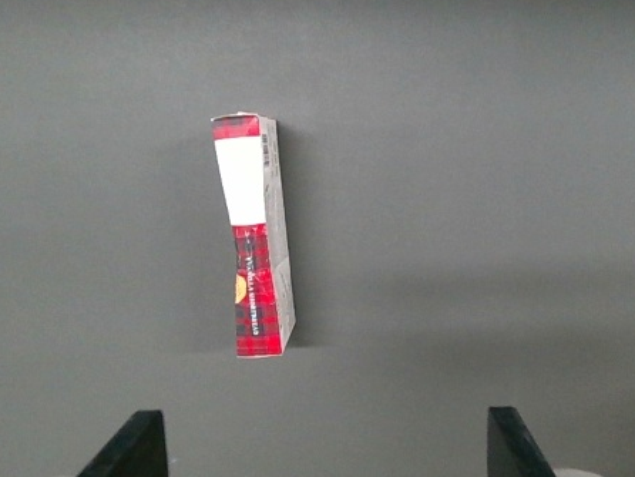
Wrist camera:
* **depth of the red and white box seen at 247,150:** 44.4 centimeters
